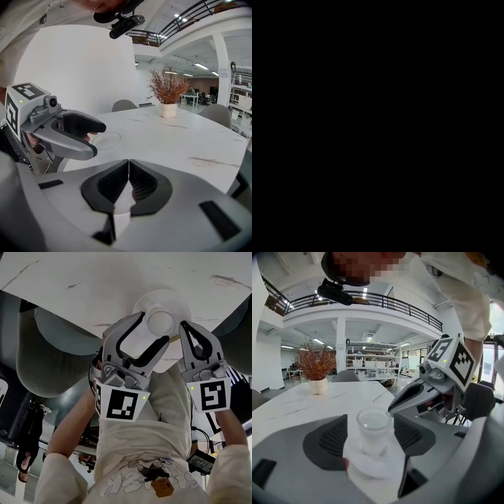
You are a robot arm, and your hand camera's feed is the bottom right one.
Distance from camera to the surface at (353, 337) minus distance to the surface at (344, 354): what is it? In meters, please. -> 2.05
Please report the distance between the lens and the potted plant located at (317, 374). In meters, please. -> 0.29
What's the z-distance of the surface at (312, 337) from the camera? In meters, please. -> 3.24
